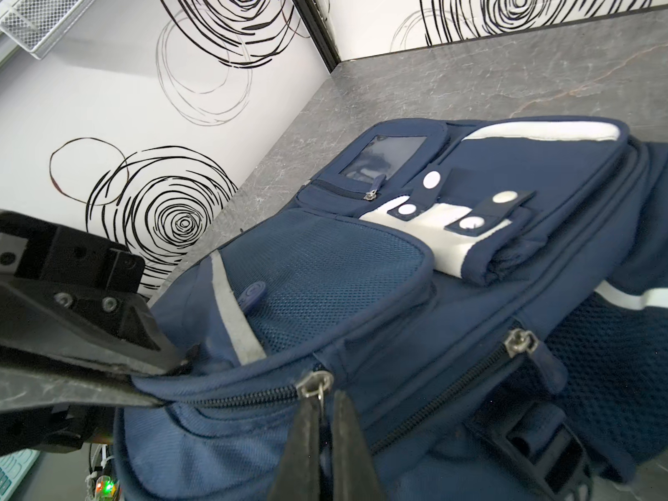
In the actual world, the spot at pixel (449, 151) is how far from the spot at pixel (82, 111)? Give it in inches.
24 in
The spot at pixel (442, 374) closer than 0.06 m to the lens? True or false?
false
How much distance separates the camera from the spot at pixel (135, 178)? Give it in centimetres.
57 cm
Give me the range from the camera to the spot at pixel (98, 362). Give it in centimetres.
10 cm
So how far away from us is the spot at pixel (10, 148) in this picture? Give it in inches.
18 in
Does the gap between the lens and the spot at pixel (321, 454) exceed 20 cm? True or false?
false
